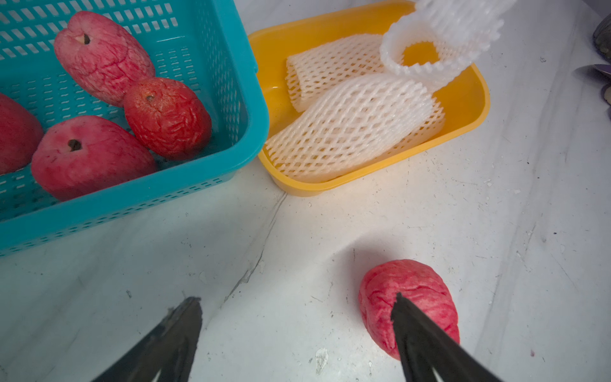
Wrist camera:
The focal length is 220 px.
### Of the teal basket located at (192, 35) and the red apple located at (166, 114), which one is farther from the gripper's fingertips?
the teal basket

### Work out the camera-relative left/right, up/down and forward/back move that takes the yellow tray located at (285, 40) to the spot where the red apple located at (166, 114) is.
left: 96 millimeters / down: 86 millimeters / back: 44 millimeters

